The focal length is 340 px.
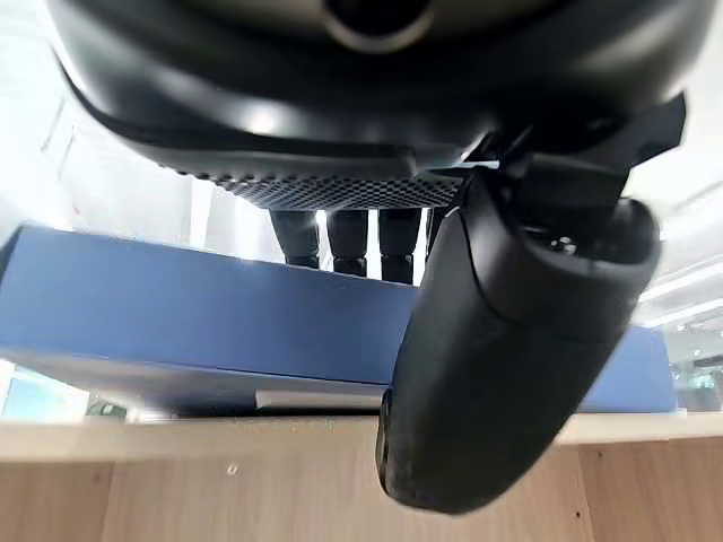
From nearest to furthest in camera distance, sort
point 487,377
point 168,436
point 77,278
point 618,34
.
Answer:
1. point 618,34
2. point 487,377
3. point 77,278
4. point 168,436

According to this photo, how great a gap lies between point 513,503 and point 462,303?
0.48m

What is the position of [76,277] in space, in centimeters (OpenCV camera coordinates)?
(-8.2, -0.2, 9.3)

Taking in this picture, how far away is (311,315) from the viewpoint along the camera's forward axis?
0.353ft

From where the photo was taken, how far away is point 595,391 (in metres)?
0.15

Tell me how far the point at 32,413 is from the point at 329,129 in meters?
0.19

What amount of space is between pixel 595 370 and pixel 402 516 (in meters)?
0.41

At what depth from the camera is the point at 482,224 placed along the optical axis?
5.6 cm

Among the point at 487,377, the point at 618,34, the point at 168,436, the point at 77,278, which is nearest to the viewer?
the point at 618,34

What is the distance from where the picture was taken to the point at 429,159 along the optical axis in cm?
6.2

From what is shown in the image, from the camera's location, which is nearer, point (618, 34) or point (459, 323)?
point (618, 34)

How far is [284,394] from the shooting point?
4.83 inches

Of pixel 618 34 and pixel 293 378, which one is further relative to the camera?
pixel 293 378

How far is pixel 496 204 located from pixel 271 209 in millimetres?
72

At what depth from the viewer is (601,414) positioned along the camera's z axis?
0.509 feet

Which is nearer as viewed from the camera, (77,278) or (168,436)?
(77,278)

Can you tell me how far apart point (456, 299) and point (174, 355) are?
8.1 centimetres

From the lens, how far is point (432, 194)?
8.5 centimetres

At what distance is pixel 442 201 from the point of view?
91 mm

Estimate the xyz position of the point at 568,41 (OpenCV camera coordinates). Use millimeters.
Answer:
(24, -30, 43)

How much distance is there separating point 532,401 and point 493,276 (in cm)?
2.5

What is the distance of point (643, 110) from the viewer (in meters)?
0.05

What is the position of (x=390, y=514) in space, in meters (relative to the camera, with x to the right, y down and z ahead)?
(0.013, 0.253, 0.379)
